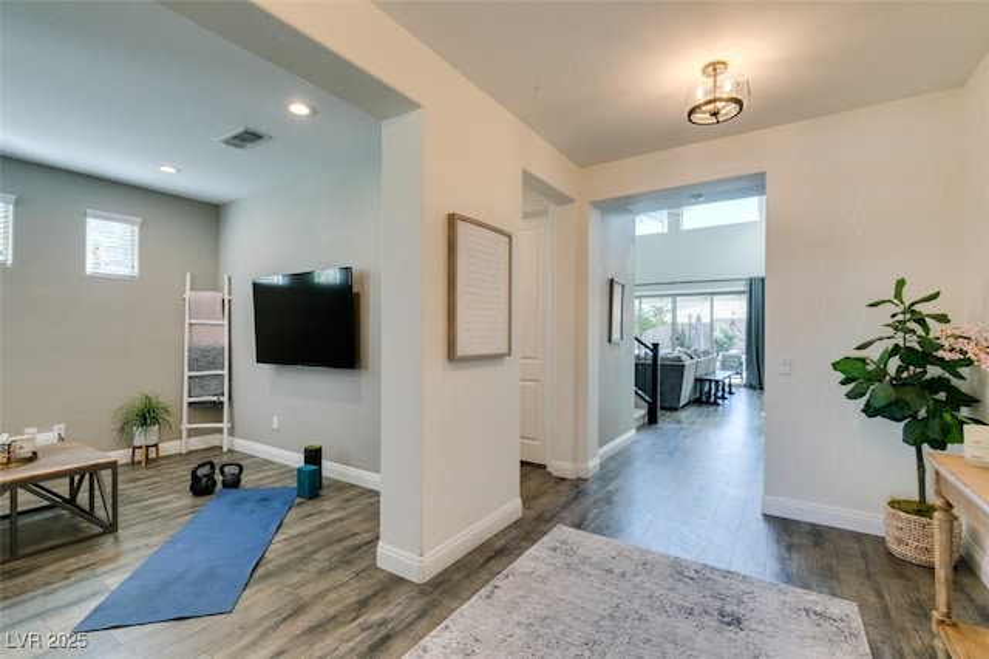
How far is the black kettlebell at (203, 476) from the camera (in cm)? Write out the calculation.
Edges: (203, 461), (203, 496)
Physical size ≈ 28.9 cm
Apparent size = 496 - 461 = 35 px
Focal length ≈ 440 px
Depth = focal length × physical size / apparent size = 440 × 28.9 / 35 = 363.3 cm
